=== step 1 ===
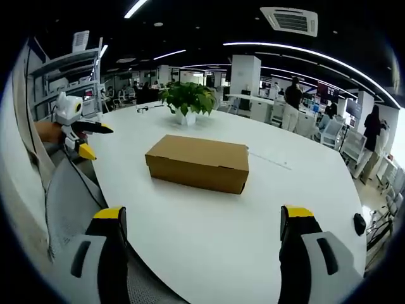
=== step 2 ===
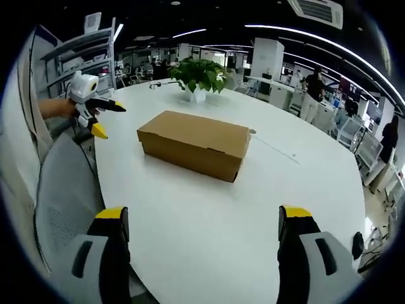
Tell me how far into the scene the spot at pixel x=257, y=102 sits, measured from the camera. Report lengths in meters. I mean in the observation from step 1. around 2.887 m
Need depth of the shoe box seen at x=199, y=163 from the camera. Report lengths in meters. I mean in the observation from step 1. around 0.345 m
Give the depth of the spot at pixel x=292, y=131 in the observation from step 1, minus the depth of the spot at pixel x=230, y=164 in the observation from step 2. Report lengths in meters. 2.060 m
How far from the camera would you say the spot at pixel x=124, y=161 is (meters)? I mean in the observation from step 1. around 0.486 m
